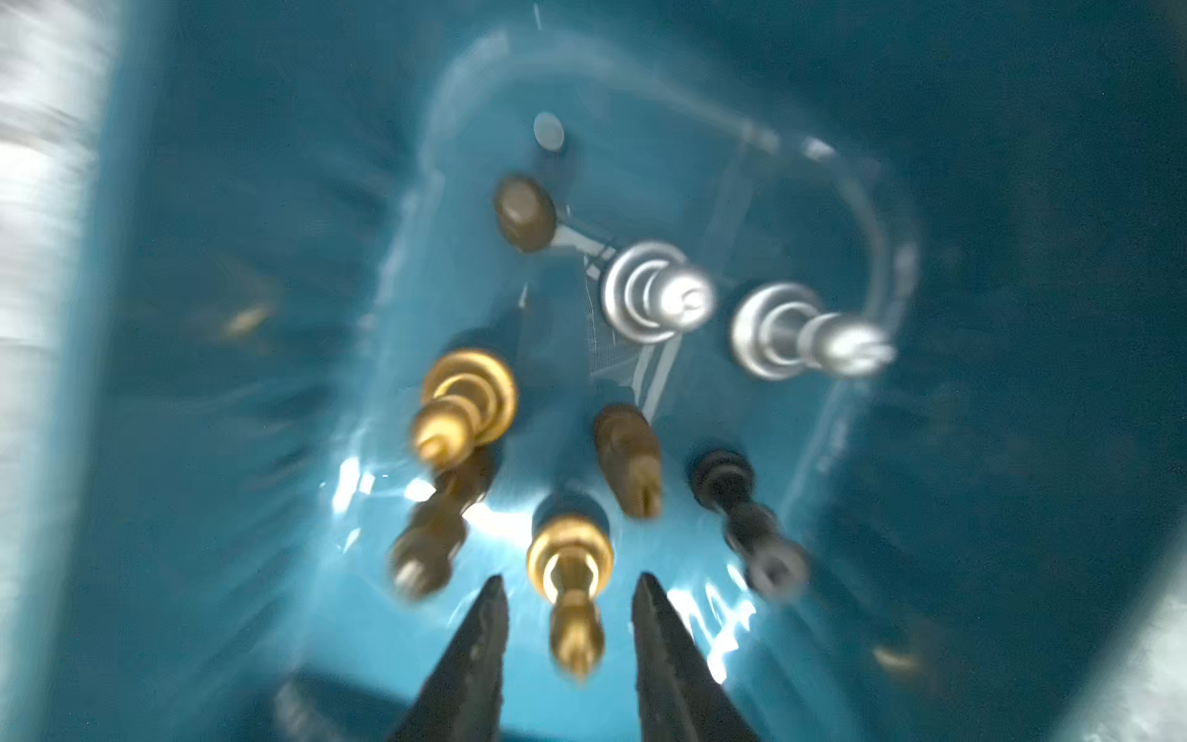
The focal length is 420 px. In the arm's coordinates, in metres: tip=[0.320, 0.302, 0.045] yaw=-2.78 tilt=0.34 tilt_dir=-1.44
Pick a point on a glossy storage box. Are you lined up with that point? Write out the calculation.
Glossy storage box: at (996, 193)
Spot straight below the gripper: (573, 555)
Offset right in the picture ≈ 0.094 m
Offset up in the picture ≈ 0.085 m
Picture right, in the arm's axes = (cos(yaw), sin(yaw)) = (cos(-2.78), sin(-2.78)) = (-0.935, -0.354)
Picture up, in the arm's axes = (-sin(yaw), cos(yaw)) = (0.354, -0.935)
Move = offset right · picture right + offset up · picture up = 0.094 · (-0.935, -0.354) + 0.085 · (0.354, -0.935) = (-0.058, -0.113) m
New position = tip + move = (0.320, 0.302) + (-0.058, -0.113) = (0.262, 0.189) m
Distance to move = √((-0.058)² + (-0.113)²) = 0.127 m
Lined up (within 0.02 m)? 0.127 ≥ 0.02, so no
